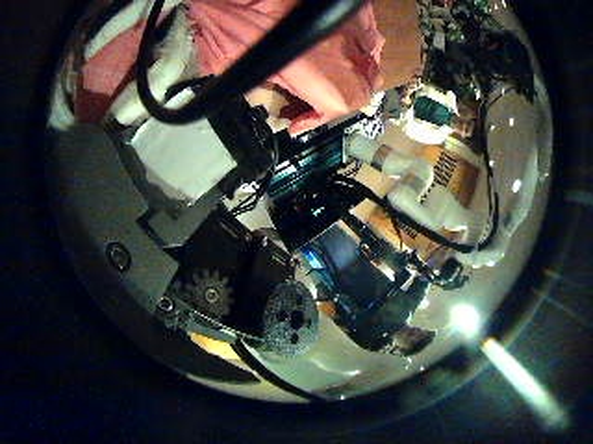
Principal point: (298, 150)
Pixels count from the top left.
measured depth of pixel [406, 50] (mm)	407
measured depth of pixel [321, 208] (mm)	501
measured depth of pixel [258, 217] (mm)	331
measured depth of pixel [384, 165] (mm)	404
